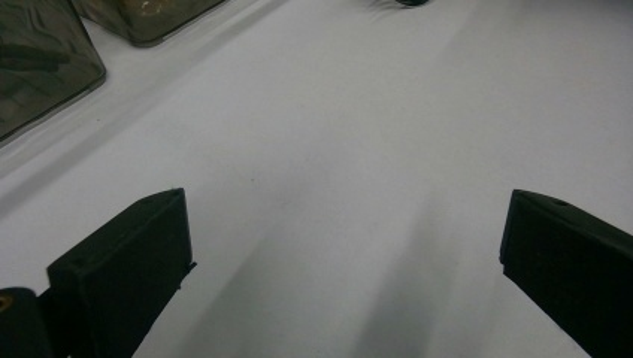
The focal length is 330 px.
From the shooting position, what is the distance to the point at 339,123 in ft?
0.535

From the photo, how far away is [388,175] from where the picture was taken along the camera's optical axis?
5.82 inches

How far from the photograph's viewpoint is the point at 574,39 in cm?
23.2

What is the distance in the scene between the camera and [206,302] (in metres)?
0.110

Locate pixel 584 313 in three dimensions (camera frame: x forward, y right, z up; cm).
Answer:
(6.5, 5.4, -2.7)

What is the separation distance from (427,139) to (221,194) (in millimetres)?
103

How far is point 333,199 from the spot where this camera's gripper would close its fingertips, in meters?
0.025

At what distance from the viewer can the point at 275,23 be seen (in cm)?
20.6

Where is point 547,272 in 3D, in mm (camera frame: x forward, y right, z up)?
(73, 52, -21)

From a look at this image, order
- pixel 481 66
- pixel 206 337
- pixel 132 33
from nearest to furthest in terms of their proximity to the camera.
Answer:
1. pixel 206 337
2. pixel 132 33
3. pixel 481 66

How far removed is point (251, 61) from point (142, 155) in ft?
0.263

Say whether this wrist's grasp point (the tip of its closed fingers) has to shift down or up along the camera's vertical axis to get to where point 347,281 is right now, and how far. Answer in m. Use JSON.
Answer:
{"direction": "down", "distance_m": 0.030}

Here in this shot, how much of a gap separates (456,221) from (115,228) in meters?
0.124

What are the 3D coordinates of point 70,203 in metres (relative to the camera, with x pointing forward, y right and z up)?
(0.125, -0.095, -0.009)

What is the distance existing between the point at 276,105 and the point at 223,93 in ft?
0.094

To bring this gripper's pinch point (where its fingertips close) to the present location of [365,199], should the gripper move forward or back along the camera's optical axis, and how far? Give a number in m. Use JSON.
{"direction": "forward", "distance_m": 0.026}

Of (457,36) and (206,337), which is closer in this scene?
(206,337)

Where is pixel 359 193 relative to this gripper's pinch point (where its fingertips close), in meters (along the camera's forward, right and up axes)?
(0.027, 0.009, 0.001)

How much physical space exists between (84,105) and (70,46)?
0.085 ft

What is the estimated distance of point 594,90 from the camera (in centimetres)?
20.1

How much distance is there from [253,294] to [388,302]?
0.048 m

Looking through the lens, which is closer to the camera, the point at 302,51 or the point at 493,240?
the point at 493,240

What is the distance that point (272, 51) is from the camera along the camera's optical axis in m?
0.190

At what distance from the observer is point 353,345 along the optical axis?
4.22 inches

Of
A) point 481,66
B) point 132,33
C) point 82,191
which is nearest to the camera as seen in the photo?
point 82,191

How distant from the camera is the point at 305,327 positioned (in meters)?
0.109

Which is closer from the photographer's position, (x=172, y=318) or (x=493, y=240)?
(x=172, y=318)
